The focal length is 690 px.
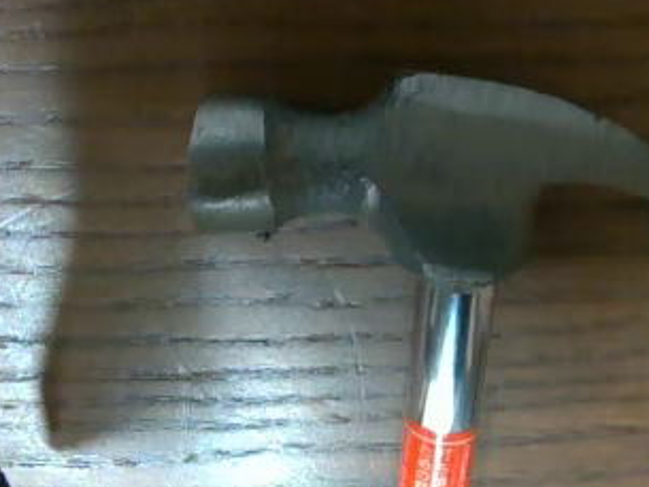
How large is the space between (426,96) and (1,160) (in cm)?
5.5

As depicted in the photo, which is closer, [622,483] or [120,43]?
[120,43]

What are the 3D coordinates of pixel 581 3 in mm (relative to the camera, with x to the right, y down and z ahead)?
(30, -28, 80)

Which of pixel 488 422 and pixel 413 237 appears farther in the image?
pixel 488 422

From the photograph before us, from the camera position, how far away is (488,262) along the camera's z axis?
7.5 centimetres

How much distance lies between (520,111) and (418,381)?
0.036m

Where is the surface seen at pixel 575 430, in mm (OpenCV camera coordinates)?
(38, 28, 102)

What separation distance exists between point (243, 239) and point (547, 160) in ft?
0.131

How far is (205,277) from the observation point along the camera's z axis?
0.095 meters

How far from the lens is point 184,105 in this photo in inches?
3.39

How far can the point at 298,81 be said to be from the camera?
85 mm

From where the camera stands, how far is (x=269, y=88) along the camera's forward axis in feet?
0.279

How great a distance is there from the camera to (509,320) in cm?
9.5

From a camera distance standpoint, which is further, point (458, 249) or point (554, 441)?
point (554, 441)

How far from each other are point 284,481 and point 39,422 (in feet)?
0.127

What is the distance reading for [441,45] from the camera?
0.271 feet

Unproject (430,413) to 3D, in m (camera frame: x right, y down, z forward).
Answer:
(0.014, 0.022, 0.087)

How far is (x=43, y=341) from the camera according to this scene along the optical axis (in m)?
0.099

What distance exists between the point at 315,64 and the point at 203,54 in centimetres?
1.4

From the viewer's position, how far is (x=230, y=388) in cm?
10.1

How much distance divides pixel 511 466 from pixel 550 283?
0.031m
